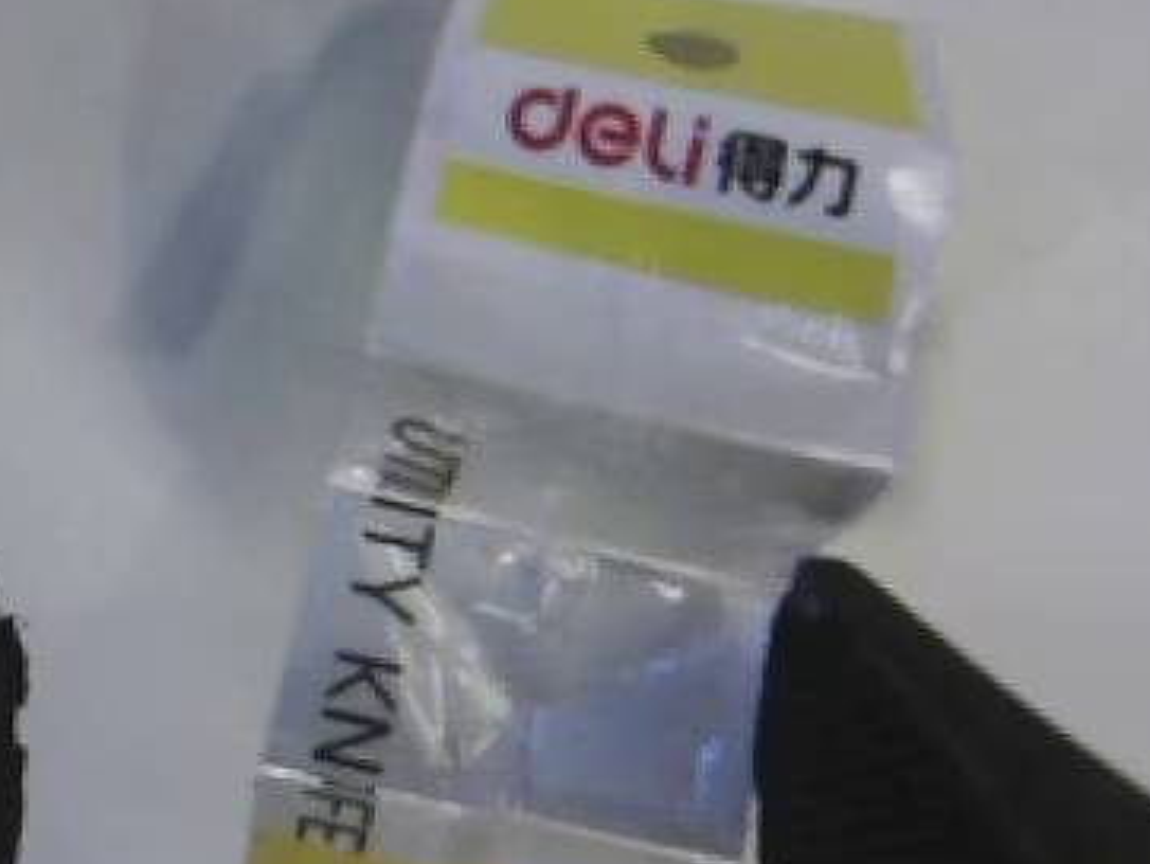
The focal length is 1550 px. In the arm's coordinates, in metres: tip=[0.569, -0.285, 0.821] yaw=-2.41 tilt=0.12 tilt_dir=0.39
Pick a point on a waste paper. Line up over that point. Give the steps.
Waste paper: pixel (592, 503)
Going straight down, the gripper lands at: (379, 594)
Error right in the picture ≈ 0.016 m
Error up in the picture ≈ 0.009 m
Picture right, in the arm's axes = (cos(yaw), sin(yaw)) = (cos(-2.41), sin(-2.41)) = (-0.744, -0.668)
Picture up, in the arm's axes = (-sin(yaw), cos(yaw)) = (0.668, -0.744)
Move = error right · picture right + error up · picture up = 0.016 · (-0.744, -0.668) + 0.009 · (0.668, -0.744) = (-0.006, -0.017) m
New position = tip + move = (0.569, -0.285) + (-0.006, -0.017) = (0.563, -0.302) m
Distance to move = √((-0.006)² + (-0.017)²) = 0.018 m
Lined up before moving (within 0.02 m)? 0.018 < 0.02, so yes
